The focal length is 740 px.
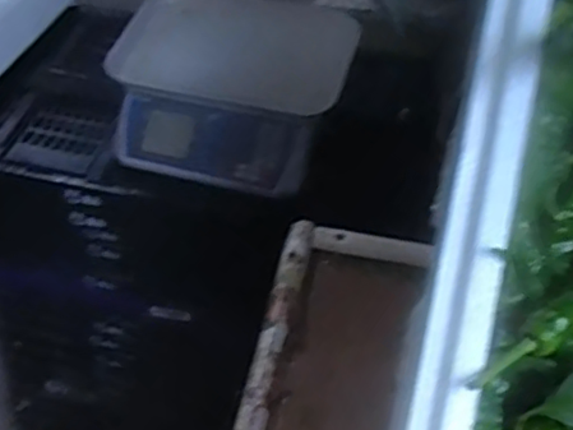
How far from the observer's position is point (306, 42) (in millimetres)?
919

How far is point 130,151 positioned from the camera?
2.943ft

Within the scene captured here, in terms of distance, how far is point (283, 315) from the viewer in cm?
71.5

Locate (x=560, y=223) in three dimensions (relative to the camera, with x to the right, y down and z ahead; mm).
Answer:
(149, 5, 416)

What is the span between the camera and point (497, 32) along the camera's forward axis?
1.346ft

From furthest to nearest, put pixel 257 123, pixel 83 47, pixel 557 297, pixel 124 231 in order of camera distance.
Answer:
pixel 83 47 > pixel 124 231 > pixel 257 123 > pixel 557 297

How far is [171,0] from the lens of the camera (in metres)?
0.969

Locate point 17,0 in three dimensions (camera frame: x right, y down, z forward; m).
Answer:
(-0.381, -0.303, 1.036)

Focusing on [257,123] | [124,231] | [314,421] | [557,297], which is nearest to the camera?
[557,297]

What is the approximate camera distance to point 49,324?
111.8 centimetres

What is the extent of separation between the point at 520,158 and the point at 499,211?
30mm

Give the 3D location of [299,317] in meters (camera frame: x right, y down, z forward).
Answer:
(0.013, 0.102, 0.744)

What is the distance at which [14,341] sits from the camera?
3.735 ft

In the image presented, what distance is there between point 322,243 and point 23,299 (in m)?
0.535

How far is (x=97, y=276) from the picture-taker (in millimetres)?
1011

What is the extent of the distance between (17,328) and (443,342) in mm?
910

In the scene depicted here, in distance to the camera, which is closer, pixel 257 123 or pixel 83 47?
pixel 257 123

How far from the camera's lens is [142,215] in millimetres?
957

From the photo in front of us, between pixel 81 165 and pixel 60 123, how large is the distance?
0.250 feet

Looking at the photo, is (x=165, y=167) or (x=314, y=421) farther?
(x=165, y=167)

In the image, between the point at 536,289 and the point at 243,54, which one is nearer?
the point at 536,289

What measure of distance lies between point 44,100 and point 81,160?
0.361 feet

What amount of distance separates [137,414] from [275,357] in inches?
26.67
